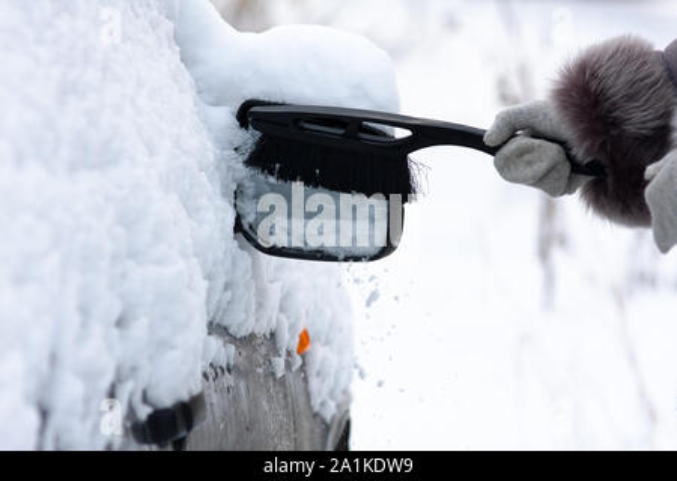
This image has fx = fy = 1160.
Query: The brush bristles vs the snow brush seen at column 354, row 146: which is larger in real life?
Result: The snow brush.
Query: Would you mind estimating how wide the grey glove seen at column 533, row 151 is?
Result: 10.8 cm.
Query: How much distance separates the camera from the brush bristles?
Result: 119.3 cm.
Query: What is the real-world size of the black brush handle seen at column 367, row 131 at its longest?
Result: 37.1 cm.
Query: Jaw opening for the snow brush seen at column 354, row 146?
Result: 8.3 cm.
